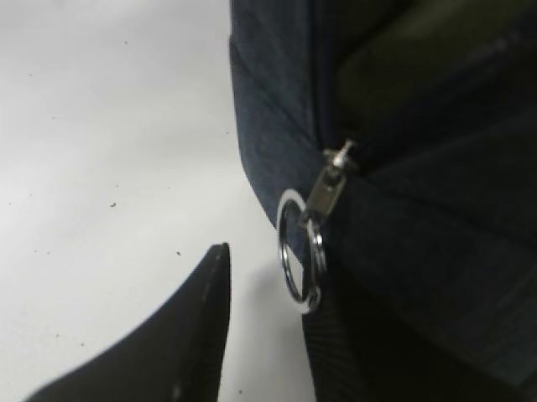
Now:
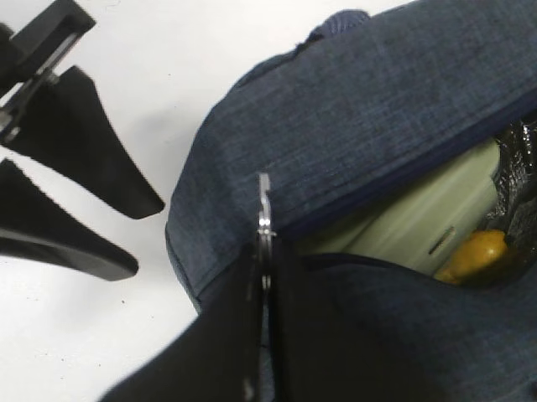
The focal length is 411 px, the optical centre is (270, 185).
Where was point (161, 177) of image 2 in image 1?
[219, 96]
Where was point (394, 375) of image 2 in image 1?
on the gripper
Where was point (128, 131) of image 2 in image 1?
[174, 50]
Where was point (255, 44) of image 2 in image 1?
out of view
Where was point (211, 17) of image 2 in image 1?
out of view
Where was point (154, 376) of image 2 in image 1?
on the gripper
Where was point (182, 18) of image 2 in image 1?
out of view
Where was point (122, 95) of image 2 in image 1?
[165, 15]
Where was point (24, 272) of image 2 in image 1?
[32, 220]
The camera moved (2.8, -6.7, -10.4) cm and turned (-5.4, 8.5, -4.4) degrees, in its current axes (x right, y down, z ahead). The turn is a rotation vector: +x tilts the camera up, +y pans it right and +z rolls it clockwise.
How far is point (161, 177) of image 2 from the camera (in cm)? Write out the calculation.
In image 1: (219, 96)
Lens distortion: small
Corrected for the turn = (219, 96) rotated by (5.4, -8.5, 4.4) degrees = (162, 45)
Disparity in y = 45 - 177 = -132 px
Pixels from centre = 45 - 185 = -140 px
Depth = (focal length * move down - pixels from centre * move ahead) / disparity = (411 * (-6.7) - (-140) * (-10.4)) / (-132) = (-2753.7 - 1456) / (-132) = -4209.7 / (-132) = 31.9 cm
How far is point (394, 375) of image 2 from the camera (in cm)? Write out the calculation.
In image 1: it moves with the camera, so can't triangulate
Depth by eye: about 6.1 cm
